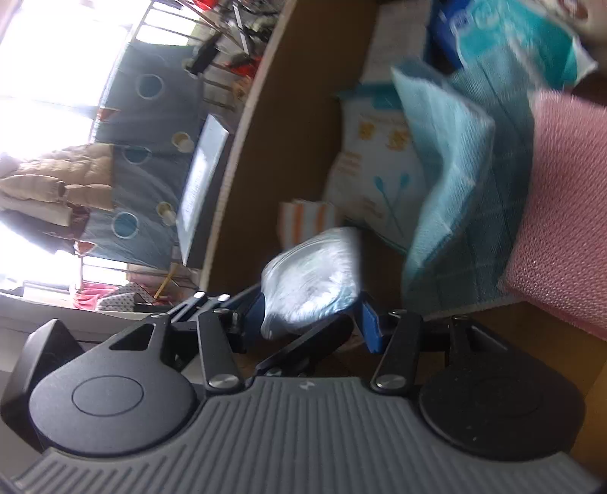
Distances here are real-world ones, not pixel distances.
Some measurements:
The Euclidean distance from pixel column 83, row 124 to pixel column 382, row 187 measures 265 centimetres.
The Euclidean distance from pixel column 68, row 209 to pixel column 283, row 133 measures 202 centimetres.
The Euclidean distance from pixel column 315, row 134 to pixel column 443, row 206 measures 16 centimetres.
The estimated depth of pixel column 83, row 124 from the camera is 171 centimetres.
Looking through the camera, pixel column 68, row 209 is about 142 centimetres away.
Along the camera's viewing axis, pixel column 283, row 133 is 24 centimetres out.
